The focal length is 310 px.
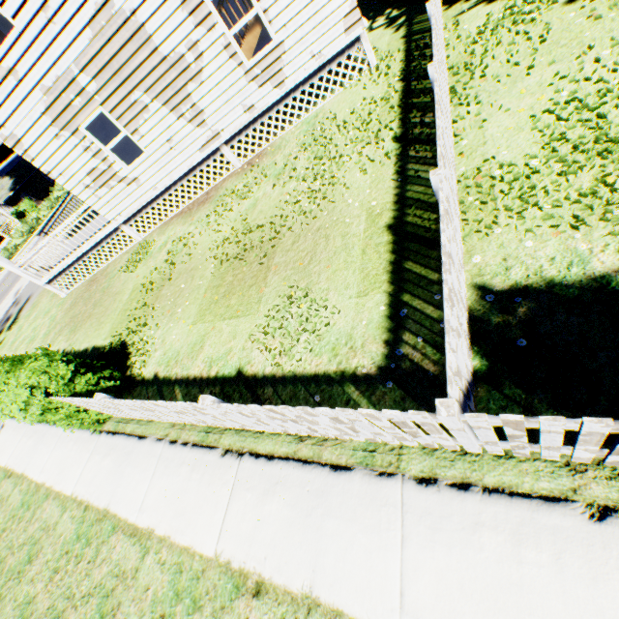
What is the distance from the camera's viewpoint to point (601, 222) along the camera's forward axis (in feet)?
11.2

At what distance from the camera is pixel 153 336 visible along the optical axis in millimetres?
7539

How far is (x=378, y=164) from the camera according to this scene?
20.5ft

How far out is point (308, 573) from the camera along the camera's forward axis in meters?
3.08

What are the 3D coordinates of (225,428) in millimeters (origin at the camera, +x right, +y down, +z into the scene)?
(-1271, 1815, 4703)

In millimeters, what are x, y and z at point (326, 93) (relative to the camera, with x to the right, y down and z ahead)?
(504, -6439, 9219)

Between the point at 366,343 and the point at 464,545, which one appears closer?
the point at 464,545

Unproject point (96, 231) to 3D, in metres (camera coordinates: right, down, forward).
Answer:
(-8.84, -3.23, 12.83)

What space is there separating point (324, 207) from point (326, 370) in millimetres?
3608

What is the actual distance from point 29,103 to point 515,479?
43.2 feet

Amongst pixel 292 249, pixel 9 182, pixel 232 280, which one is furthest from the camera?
pixel 9 182

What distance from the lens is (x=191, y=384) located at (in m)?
5.79

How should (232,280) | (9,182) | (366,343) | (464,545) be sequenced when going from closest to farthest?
(464,545), (366,343), (232,280), (9,182)

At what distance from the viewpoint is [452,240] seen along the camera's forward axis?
3252mm

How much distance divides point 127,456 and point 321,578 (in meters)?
4.22

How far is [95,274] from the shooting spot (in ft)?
42.9

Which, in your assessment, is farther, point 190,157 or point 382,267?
point 190,157

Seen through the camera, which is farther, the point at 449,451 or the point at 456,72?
the point at 456,72

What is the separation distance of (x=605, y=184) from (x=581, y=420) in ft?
11.0

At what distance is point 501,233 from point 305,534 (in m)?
4.27

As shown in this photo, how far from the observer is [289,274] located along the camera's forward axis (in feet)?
19.5

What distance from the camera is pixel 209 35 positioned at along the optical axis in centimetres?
788

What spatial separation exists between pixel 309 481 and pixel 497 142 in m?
5.60
